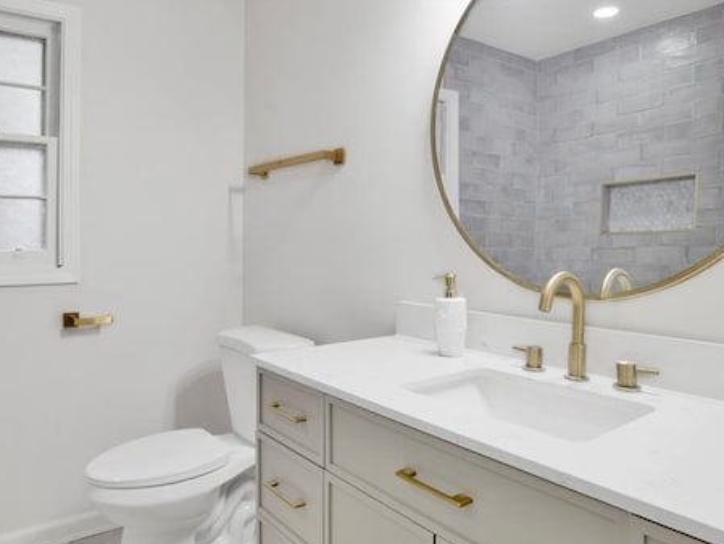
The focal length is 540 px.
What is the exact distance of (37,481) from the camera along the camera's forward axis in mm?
2082

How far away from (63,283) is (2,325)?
26 centimetres

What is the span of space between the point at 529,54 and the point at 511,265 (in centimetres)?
55

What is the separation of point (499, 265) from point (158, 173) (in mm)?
1585

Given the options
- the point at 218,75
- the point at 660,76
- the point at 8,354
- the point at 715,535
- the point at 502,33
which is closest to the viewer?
the point at 715,535

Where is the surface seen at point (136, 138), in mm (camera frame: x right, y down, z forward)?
(-980, -581, 2251)

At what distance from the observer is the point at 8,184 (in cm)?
202

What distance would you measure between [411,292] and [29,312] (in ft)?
4.92

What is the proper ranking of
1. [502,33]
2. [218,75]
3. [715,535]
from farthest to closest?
[218,75] → [502,33] → [715,535]

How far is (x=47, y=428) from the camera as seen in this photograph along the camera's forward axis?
2.10m

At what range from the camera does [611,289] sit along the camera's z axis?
1249mm

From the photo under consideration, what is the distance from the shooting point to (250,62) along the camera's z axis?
8.23 ft

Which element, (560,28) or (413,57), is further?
(413,57)

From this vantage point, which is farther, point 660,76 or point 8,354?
point 8,354

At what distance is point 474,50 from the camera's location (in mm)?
1510

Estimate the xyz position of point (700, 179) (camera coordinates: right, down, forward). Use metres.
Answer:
(0.67, -0.19, 1.11)

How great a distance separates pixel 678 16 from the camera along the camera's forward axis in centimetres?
114

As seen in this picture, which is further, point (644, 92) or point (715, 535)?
point (644, 92)

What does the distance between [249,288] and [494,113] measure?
1500 mm

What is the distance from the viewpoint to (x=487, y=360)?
139 centimetres

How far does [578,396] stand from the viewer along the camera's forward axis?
1.13 m

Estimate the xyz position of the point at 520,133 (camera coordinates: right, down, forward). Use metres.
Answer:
(0.42, -0.37, 1.44)

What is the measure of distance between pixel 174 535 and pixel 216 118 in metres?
1.75
